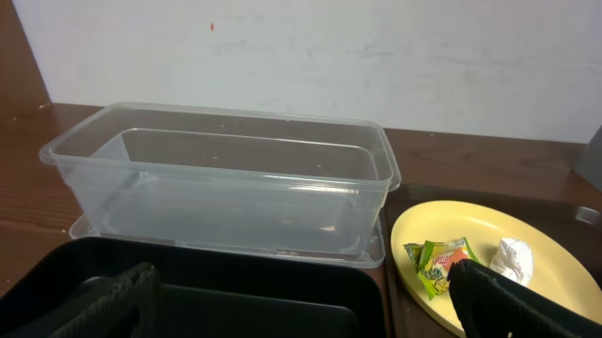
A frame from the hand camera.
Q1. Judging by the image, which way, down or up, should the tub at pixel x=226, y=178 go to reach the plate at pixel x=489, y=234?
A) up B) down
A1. B

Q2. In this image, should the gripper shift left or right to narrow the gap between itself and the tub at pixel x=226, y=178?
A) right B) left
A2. B

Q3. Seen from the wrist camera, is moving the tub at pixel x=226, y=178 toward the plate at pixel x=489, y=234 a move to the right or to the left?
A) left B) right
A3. B

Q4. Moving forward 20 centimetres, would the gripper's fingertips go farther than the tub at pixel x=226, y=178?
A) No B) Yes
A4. B

